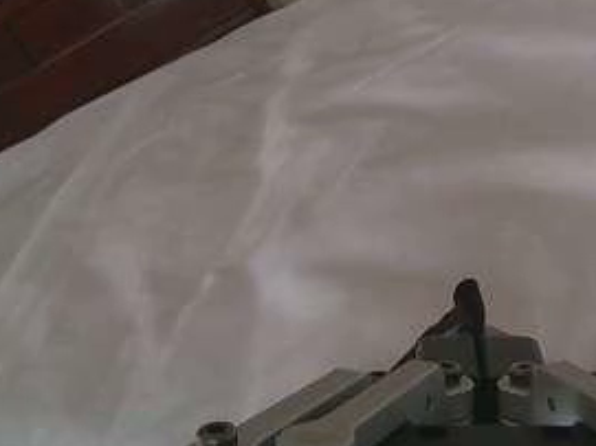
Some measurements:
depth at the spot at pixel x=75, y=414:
46.9 cm.
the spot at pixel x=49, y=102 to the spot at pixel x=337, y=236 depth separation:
259.2 cm.
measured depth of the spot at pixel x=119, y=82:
301.1 cm.
